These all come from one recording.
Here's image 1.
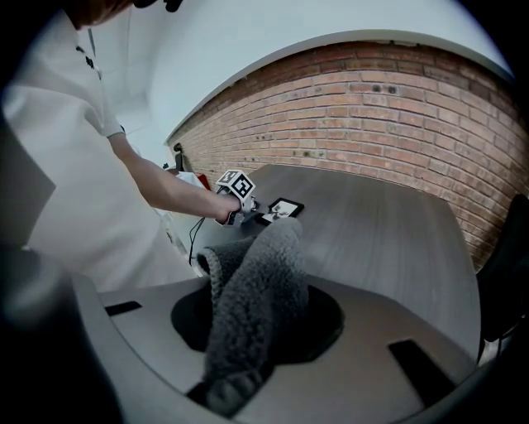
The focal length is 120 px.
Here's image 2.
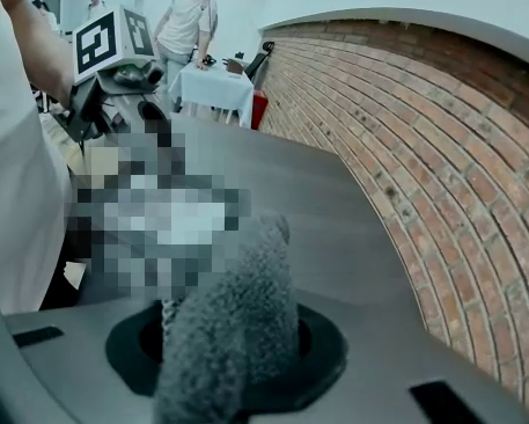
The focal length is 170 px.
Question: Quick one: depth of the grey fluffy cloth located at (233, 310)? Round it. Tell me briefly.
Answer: About 0.06 m from the camera.

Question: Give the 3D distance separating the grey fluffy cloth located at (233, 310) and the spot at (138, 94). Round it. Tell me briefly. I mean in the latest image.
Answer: Close to 0.24 m.

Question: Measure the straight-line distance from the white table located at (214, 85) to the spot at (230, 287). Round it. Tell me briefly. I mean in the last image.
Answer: approx 1.55 m

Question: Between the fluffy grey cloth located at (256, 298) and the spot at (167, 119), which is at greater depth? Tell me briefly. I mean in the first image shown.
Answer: The farther one is the spot at (167, 119).

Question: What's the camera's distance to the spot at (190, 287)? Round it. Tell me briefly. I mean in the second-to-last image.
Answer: That's 0.08 m.

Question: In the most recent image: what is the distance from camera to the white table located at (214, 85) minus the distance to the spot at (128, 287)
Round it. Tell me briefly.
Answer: Around 0.94 m deeper.

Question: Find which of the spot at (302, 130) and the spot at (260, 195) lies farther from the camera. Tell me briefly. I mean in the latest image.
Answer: It would be the spot at (302, 130).

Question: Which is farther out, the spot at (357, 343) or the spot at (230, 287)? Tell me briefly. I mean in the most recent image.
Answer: The spot at (357, 343), I'd say.

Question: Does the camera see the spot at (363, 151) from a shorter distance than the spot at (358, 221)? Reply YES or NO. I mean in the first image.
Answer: NO

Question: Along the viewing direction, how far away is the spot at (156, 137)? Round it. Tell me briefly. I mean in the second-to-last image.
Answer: 2.56 m.

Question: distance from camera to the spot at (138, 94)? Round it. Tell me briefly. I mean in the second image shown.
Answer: It's roughly 0.15 m from the lens.

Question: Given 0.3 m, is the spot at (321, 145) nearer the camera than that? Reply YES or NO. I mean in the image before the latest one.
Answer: NO

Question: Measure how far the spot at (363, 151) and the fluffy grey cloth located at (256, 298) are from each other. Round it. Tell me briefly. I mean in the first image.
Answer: Around 0.77 m, point to point.

